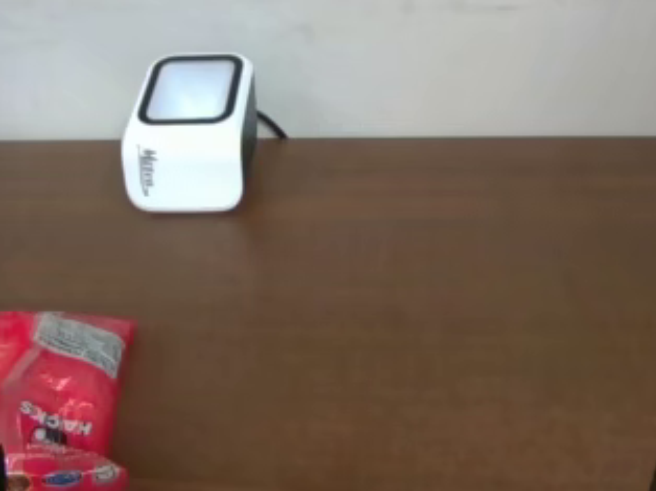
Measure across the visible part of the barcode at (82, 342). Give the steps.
Physical span ≈ 4.3 cm
Endpoints: (38, 323), (119, 358)
Apparent span = √((119 − 38)² + (358 − 323)²) = 88 px
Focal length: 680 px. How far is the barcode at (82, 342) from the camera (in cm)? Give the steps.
Distance = focal length × physical span / apparent span = 680 × 4.3 / 88 = 33.2 cm
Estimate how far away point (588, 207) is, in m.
0.49
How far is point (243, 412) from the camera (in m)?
0.33
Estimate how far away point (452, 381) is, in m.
0.34
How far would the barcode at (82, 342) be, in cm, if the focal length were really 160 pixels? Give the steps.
Distance = focal length × physical span / apparent span = 160 × 4.3 / 88 = 7.8 cm
